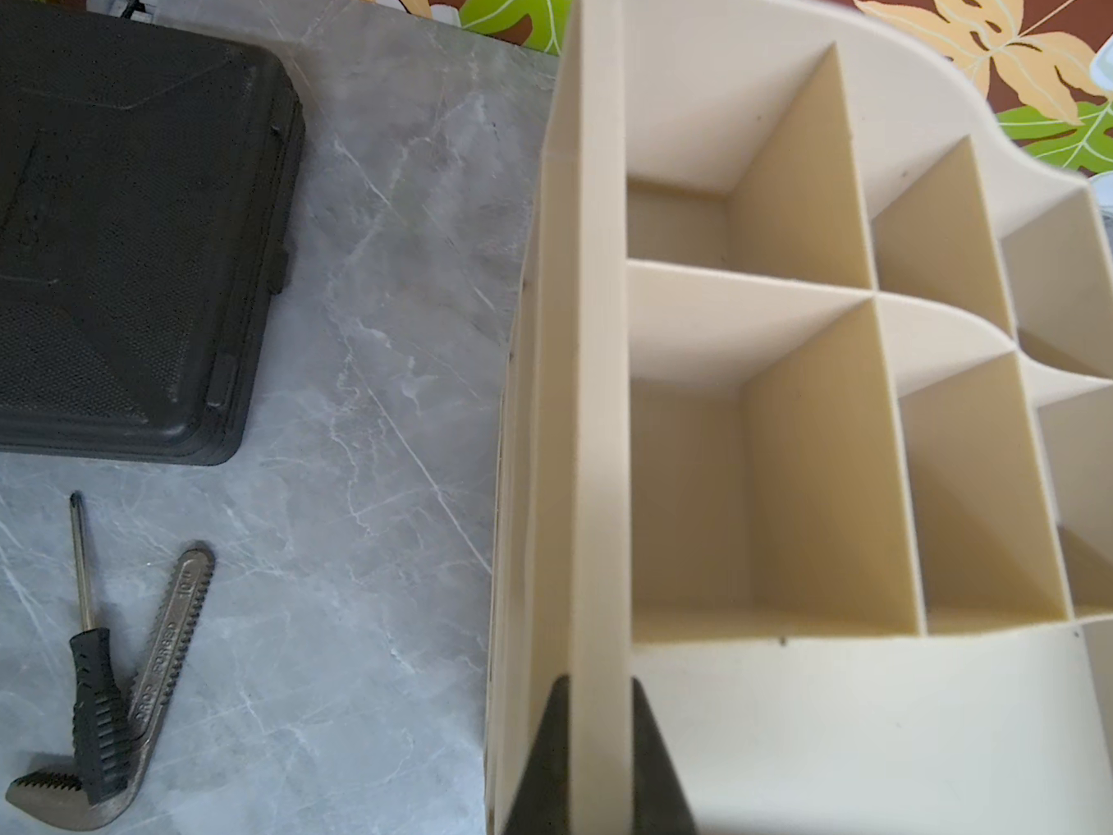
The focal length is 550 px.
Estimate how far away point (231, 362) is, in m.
0.291
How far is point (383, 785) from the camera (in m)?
0.299
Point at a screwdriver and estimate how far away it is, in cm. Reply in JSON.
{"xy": [89, 653], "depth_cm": 27.2}
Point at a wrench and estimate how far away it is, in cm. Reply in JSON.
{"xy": [149, 696], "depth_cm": 28.2}
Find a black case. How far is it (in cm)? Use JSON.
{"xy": [38, 227], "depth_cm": 27.6}
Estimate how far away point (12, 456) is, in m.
0.302
